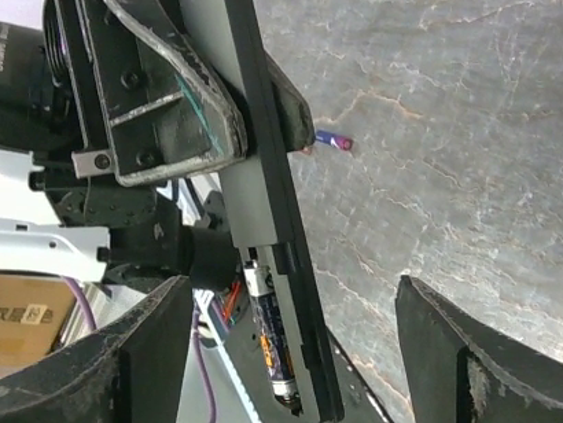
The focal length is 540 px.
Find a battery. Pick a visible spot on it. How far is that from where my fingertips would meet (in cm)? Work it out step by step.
Where the fingertips would meet: at (291, 286), depth ≈ 14.9 cm
Battery: at (261, 289), depth ≈ 16.4 cm
Ahead = object depth - fingertip depth = 16.4 - 14.9 = 1.5 cm
Right of the fingertips ≈ -0.9 cm
Down from the fingertips ≈ 0.3 cm
Straight-line distance = √(ahead² + right² + down²) = √(1.5² + (-0.9)² + 0.3²) = 1.8 cm
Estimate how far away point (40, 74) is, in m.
0.267
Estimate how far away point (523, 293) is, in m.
0.321
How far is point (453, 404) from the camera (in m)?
0.093
